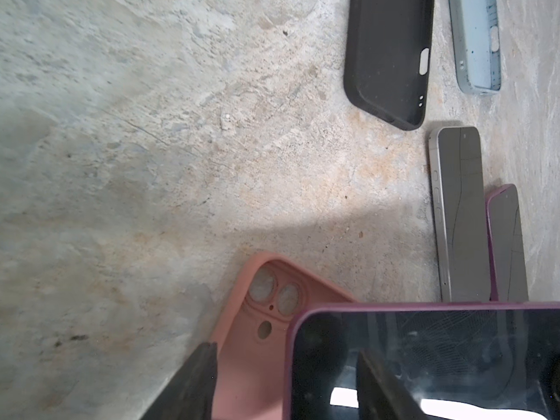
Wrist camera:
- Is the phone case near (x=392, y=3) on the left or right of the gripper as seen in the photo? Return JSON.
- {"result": "right"}
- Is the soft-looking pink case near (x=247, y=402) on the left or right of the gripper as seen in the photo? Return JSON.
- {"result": "left"}
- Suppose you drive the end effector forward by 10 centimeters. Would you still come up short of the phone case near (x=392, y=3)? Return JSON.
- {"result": true}
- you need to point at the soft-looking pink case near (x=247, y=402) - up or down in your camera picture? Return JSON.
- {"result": "down"}
